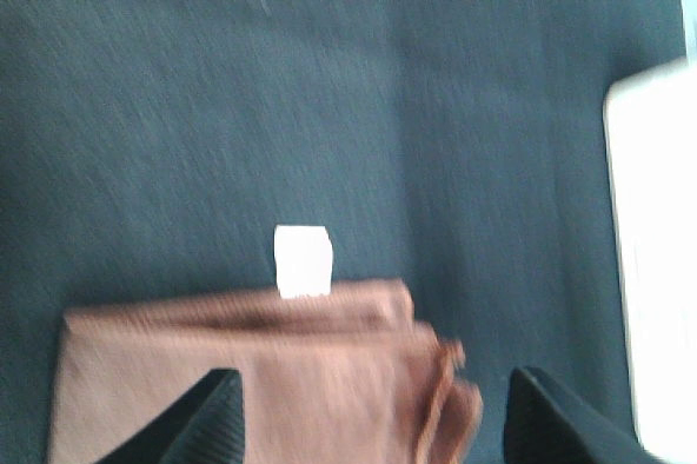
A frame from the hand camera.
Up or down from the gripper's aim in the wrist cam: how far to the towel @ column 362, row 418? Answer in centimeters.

9.8 down

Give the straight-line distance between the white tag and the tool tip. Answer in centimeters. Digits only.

14.4

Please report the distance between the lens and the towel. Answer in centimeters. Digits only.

27.7

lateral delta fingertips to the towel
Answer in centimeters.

0.4 to the left

